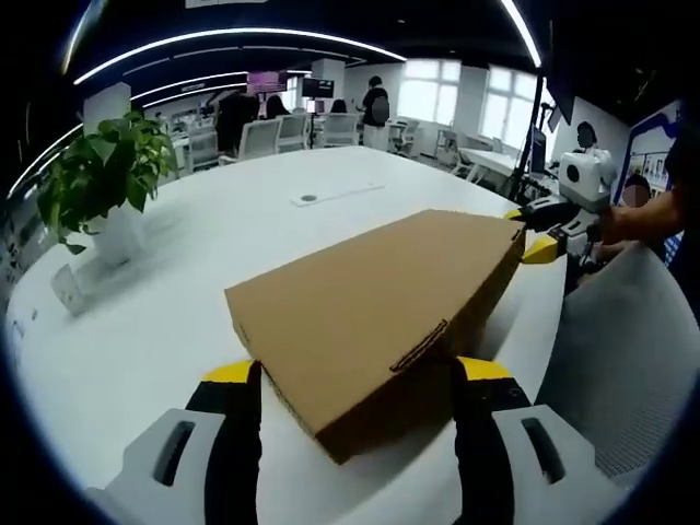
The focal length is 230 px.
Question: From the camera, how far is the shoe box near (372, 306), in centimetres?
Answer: 12.7

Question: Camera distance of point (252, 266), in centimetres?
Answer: 34.0

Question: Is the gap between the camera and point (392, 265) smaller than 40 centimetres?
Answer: yes

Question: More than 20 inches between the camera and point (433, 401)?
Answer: no

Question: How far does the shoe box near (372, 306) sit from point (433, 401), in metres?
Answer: 0.154

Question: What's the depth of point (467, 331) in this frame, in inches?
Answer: 5.1

